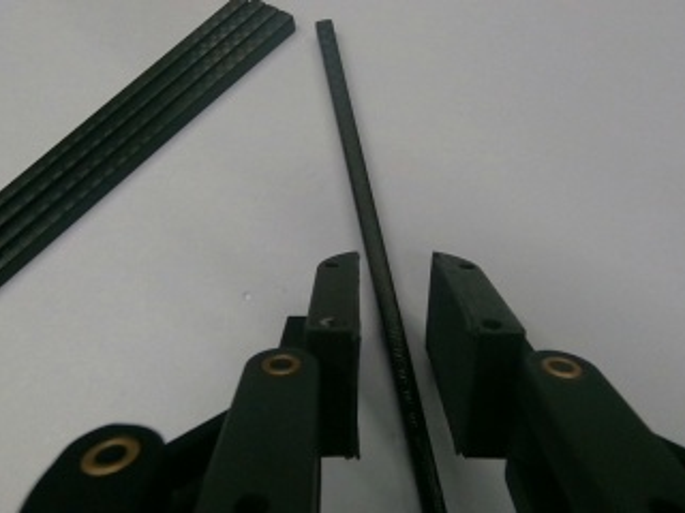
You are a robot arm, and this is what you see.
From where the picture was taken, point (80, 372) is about 5 in away.
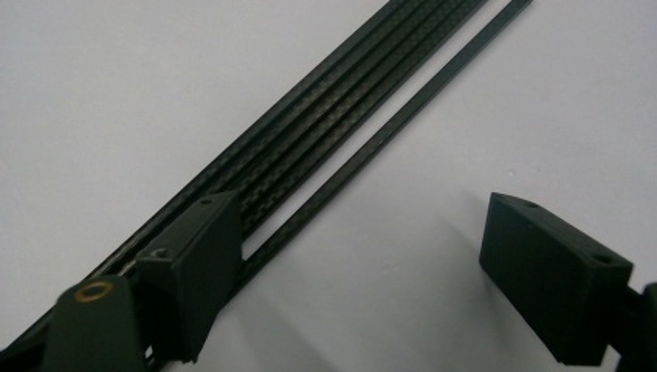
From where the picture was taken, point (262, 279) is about 4 in away.
